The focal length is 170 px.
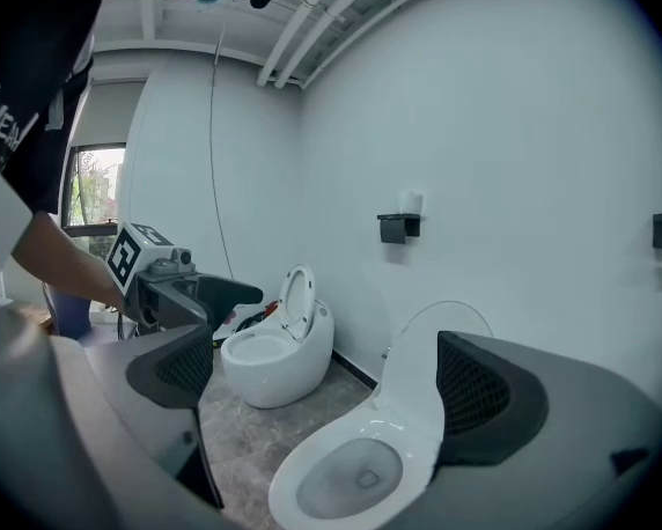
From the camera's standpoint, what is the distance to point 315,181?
135.7cm

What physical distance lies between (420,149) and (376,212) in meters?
0.388

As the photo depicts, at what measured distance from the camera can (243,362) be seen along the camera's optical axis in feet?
2.377

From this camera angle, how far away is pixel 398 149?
0.754 m

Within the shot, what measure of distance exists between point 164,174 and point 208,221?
0.524m

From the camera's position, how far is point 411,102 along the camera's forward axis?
629mm

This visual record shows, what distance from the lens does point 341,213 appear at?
1.153m

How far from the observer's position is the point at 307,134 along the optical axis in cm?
138.2

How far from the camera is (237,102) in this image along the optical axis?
41.58 inches

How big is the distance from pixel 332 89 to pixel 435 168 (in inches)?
45.85

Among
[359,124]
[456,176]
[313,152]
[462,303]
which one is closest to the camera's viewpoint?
[462,303]

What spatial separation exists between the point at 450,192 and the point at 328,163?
91.7cm

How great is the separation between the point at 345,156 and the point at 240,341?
4.499 feet

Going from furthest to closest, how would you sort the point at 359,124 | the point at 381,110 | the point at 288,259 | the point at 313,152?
the point at 288,259
the point at 313,152
the point at 359,124
the point at 381,110

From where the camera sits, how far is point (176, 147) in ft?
2.883

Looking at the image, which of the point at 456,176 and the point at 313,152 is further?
the point at 313,152

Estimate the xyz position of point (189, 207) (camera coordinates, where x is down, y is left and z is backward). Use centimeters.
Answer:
(-42.1, 108.5, -105.1)

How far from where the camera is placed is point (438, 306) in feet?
1.592

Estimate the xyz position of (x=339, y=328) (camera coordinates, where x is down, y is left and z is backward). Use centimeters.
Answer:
(47.4, -6.8, -129.3)

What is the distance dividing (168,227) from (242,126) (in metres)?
1.064

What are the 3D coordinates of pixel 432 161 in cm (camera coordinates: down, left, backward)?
(-44.4, -45.7, -64.3)

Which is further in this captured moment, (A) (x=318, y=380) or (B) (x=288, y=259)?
(B) (x=288, y=259)

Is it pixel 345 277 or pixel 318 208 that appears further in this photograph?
pixel 318 208
